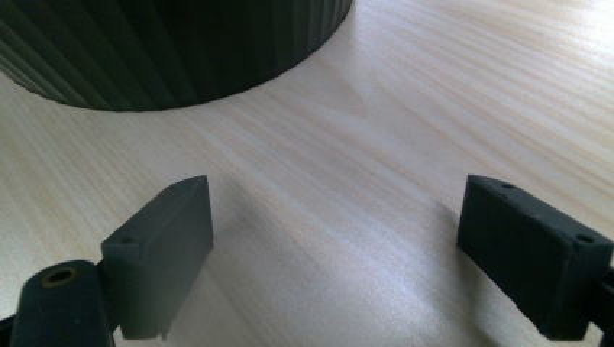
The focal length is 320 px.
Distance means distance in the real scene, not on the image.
From pixel (456, 171) to pixel (332, 155) it is 4.6 cm.
From pixel (529, 65) to pixel (490, 55) it is 1.7 cm.
From pixel (446, 155) to pixel (281, 328) it is 8.4 cm.
In the comparison between pixel (281, 328) and pixel (332, 155), the closer to the camera is pixel (281, 328).
